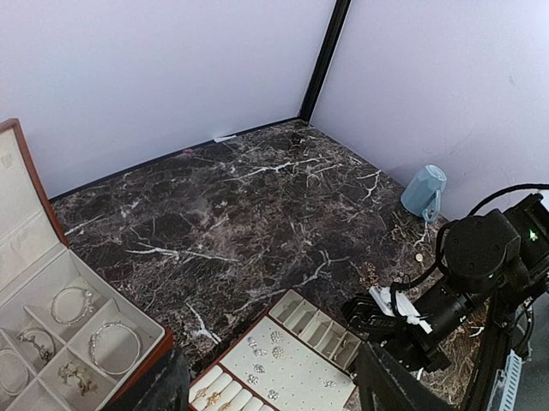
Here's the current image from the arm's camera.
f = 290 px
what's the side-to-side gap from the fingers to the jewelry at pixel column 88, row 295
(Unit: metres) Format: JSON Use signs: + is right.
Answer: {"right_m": -0.234}
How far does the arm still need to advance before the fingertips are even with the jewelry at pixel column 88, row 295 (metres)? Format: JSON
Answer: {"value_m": 0.183}
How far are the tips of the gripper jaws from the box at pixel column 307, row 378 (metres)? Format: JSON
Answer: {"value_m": 0.260}
